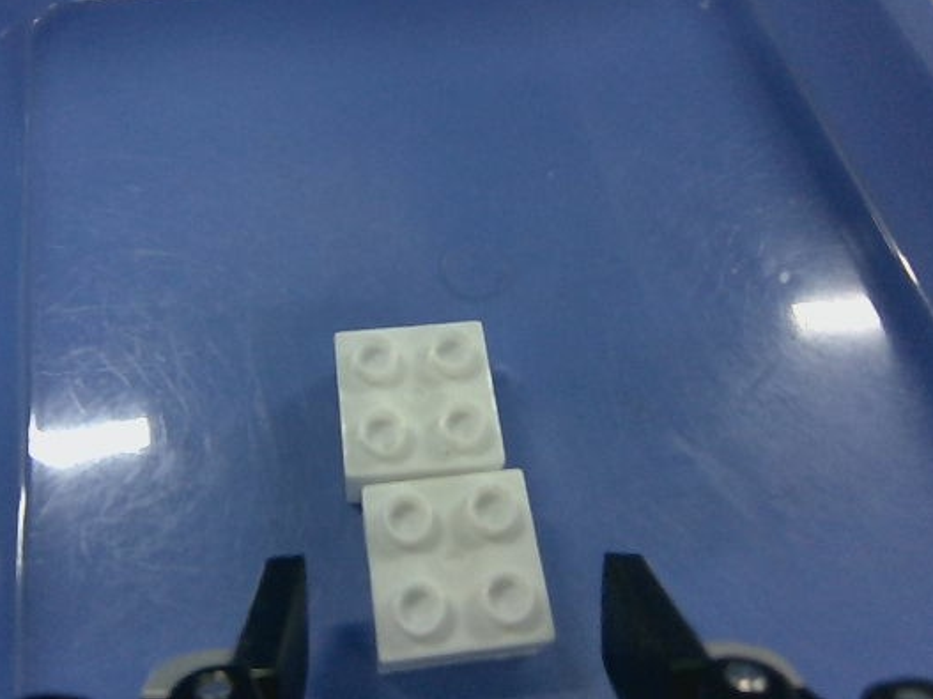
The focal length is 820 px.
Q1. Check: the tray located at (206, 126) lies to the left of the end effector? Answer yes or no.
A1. yes

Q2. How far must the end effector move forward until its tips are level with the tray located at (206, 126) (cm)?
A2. About 8.0 cm.

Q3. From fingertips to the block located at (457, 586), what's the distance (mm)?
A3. About 8 mm straight-line.

